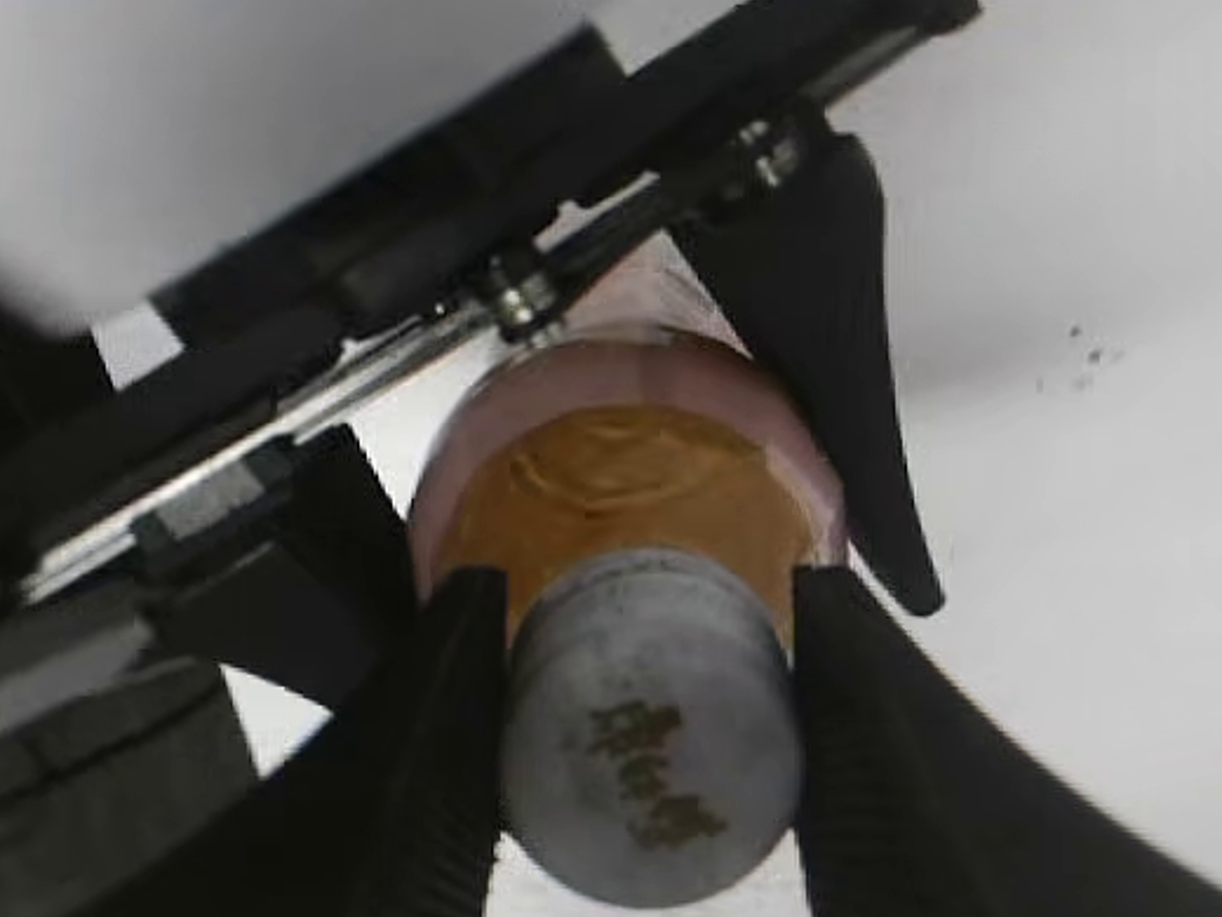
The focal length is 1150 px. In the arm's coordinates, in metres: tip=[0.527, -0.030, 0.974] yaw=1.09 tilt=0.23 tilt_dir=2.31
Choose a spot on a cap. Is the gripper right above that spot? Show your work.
Cap: pixel (642, 765)
Where the gripper would land: (654, 659)
Error right in the picture ≈ -0.004 m
Error up in the picture ≈ 0.001 m
Picture right, in the arm's axes = (cos(yaw), sin(yaw)) = (cos(1.09), sin(1.09)) = (0.462, 0.887)
Picture up, in the arm's axes = (-sin(yaw), cos(yaw)) = (-0.887, 0.462)
Move = error right × picture right + error up × picture up = -0.004 × (0.462, 0.887) + 0.001 × (-0.887, 0.462) = (-0.003, -0.003) m
Target = tip + move = (0.527, -0.030) + (-0.003, -0.003) = (0.524, -0.033) m
Distance to move = √((-0.003)² + (-0.003)²) = 0.004 m
Lined up (within 0.02 m)? 0.004 < 0.02, so yes
